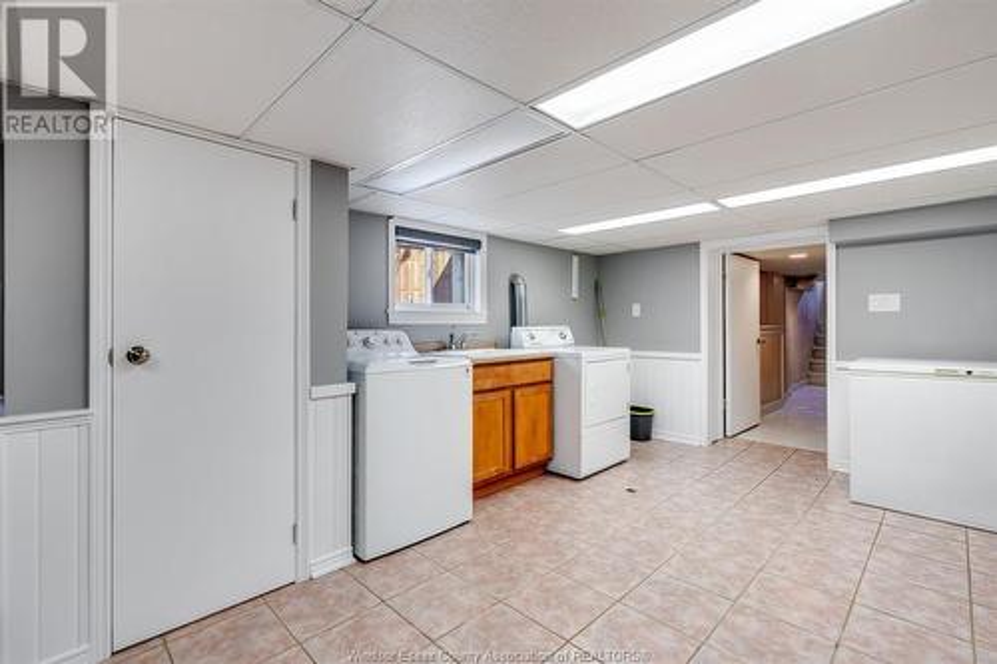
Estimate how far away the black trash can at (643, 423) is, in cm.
473.0
